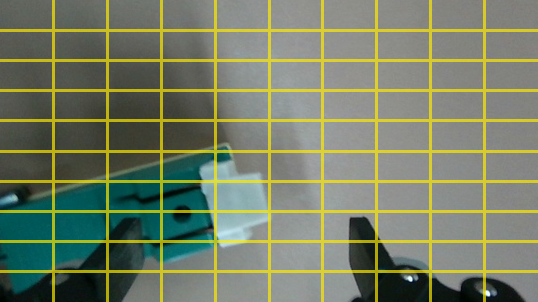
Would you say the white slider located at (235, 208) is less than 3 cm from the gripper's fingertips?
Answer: Yep.
